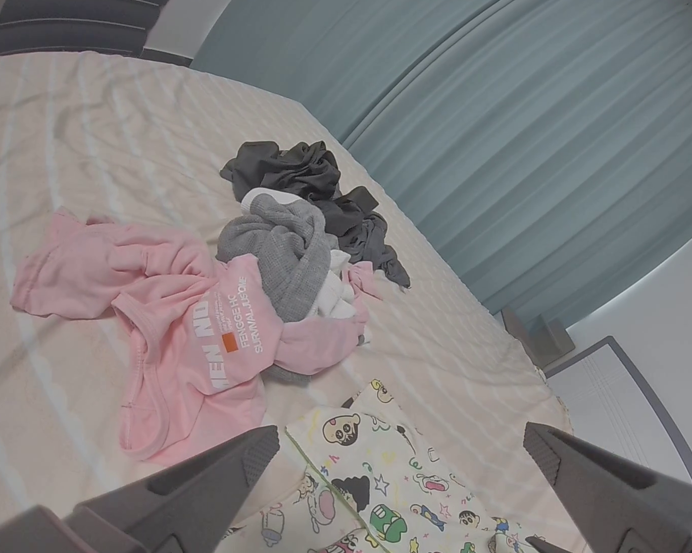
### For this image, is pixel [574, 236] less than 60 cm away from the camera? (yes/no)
no

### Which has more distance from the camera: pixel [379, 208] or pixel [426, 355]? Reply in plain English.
I'd go with pixel [379, 208].

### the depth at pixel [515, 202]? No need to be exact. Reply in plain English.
116 cm from the camera.

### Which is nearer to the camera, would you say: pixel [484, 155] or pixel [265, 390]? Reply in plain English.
The closer one is pixel [265, 390].

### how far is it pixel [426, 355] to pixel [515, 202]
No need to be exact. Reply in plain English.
~110 cm

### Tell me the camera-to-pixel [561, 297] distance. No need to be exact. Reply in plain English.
I'd say 124 cm.

